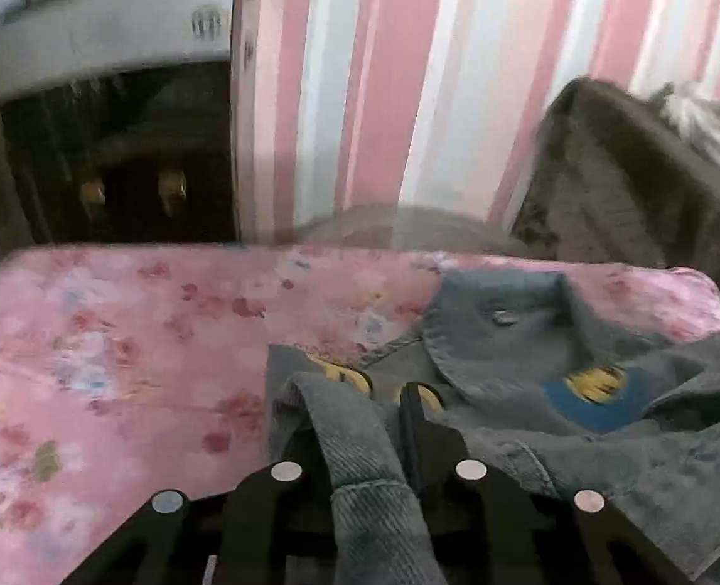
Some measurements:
[INFO] true distance the pink floral bedspread seen at (91, 402) to the spot at (532, 103): 94 cm
[INFO] distant one of the pink floral bedspread seen at (91, 402), the spot at (700, 336): the spot at (700, 336)
[INFO] larger camera distance the spot at (140, 470) or the spot at (532, 103): the spot at (532, 103)
[INFO] measured depth of the spot at (61, 358): 24 cm
[INFO] camera depth of the spot at (560, 343): 30 cm
